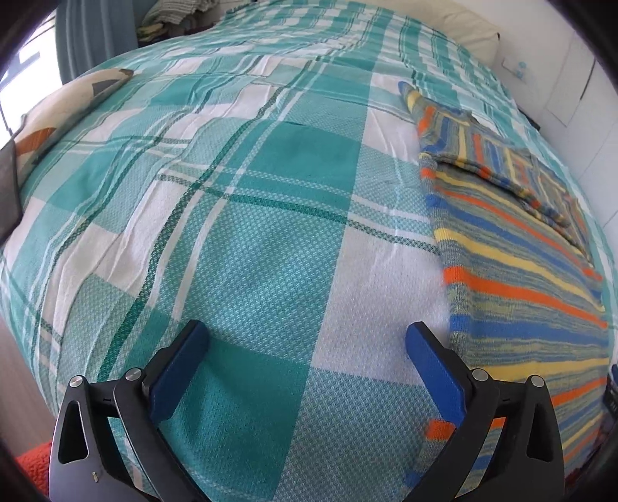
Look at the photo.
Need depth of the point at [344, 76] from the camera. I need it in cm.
26.0cm.

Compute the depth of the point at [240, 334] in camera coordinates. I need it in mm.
94mm.

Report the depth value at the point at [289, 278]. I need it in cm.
10.9cm.

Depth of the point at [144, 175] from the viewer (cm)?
13.6cm.

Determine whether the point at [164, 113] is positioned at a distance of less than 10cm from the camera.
No.

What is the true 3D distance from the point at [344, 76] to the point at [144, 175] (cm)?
28.5cm.

